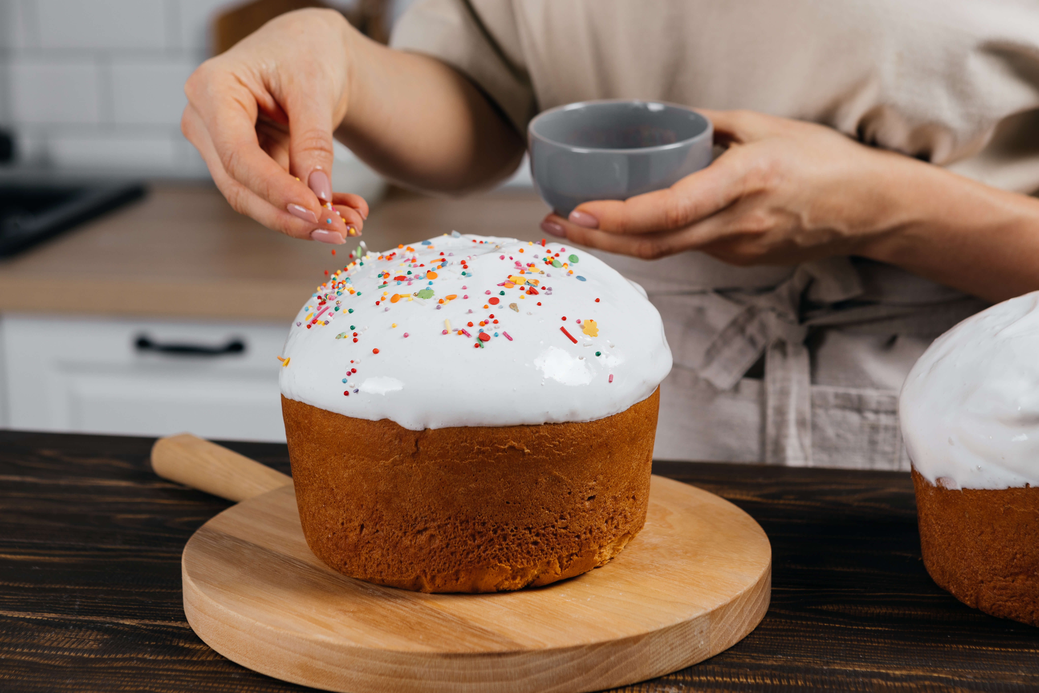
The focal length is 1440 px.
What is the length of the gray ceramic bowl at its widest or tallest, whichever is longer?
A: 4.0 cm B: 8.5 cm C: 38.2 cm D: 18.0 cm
B
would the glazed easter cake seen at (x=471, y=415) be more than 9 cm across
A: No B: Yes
B
